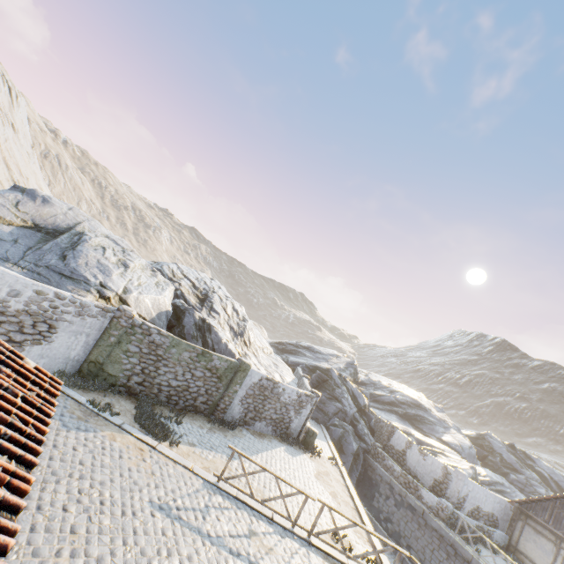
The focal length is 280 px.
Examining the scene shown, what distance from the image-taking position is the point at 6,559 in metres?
4.75

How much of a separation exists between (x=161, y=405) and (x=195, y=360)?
2357mm

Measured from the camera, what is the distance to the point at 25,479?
2.78 meters

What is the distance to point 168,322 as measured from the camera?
16188 mm

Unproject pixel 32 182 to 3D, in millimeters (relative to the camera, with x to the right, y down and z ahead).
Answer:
(-30925, -12272, 34906)

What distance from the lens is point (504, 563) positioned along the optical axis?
16828 mm

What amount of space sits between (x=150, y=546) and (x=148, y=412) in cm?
529

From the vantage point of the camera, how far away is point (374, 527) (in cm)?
1973

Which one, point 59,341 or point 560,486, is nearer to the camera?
point 59,341

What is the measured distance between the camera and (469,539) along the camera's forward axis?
57.3ft

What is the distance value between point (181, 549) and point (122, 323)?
7.86 m

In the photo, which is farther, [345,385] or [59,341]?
[345,385]

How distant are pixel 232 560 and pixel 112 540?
118 inches

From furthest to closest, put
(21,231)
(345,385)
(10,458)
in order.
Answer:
(345,385) > (21,231) > (10,458)

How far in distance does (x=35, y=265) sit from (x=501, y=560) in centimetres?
2952

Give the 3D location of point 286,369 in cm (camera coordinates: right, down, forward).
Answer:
(46, 839, 2698)

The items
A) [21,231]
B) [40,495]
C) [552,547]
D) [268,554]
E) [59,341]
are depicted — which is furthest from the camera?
[552,547]

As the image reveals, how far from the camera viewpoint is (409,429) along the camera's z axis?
2905 centimetres

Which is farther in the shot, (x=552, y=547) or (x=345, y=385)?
(x=345, y=385)

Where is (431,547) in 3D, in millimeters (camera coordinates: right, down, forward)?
(9046, 16091, 17078)

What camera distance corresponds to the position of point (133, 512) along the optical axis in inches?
270

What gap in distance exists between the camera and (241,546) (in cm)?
761

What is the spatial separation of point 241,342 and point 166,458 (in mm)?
13026
